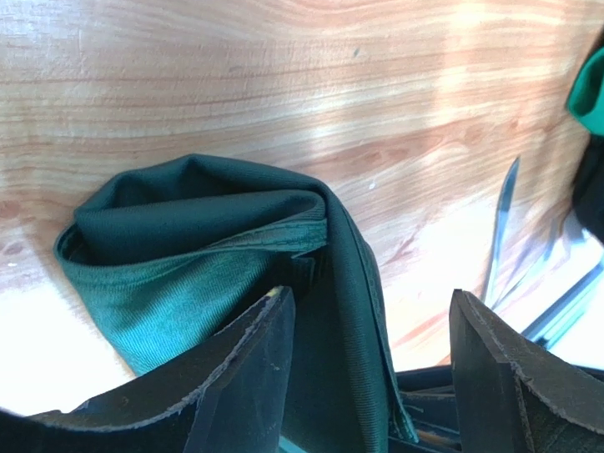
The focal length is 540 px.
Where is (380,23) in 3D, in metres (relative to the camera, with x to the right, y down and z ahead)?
(0.030, -0.076, 0.201)

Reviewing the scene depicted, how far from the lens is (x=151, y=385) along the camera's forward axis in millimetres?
86

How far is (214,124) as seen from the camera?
17.1cm

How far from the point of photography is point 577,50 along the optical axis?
13.29 inches

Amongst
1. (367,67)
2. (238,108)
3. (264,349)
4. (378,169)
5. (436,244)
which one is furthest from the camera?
(436,244)

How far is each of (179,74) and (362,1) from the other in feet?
0.243

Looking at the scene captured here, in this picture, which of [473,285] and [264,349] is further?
[473,285]

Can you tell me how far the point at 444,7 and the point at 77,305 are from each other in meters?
0.179

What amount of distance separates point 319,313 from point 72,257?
7.0 cm

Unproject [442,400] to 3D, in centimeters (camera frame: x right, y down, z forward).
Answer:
(4.6, 5.6, 17.0)

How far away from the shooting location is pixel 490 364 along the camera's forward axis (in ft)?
0.311

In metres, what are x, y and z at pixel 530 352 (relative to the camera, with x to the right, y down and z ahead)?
(0.042, 0.023, 0.095)

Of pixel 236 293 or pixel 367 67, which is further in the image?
pixel 367 67

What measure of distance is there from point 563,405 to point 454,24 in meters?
0.201

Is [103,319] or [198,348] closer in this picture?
[198,348]

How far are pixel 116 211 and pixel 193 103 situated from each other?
0.038m

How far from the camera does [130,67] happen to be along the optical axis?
14.5 centimetres

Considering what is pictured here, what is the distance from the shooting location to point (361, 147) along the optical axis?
0.226 m

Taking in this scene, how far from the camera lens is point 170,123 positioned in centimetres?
16.0

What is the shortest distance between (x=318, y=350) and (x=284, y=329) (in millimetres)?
36

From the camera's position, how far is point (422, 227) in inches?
11.59

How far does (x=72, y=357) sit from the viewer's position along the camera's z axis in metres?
0.173

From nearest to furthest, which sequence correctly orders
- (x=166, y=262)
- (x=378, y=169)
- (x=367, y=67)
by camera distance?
(x=166, y=262) < (x=367, y=67) < (x=378, y=169)
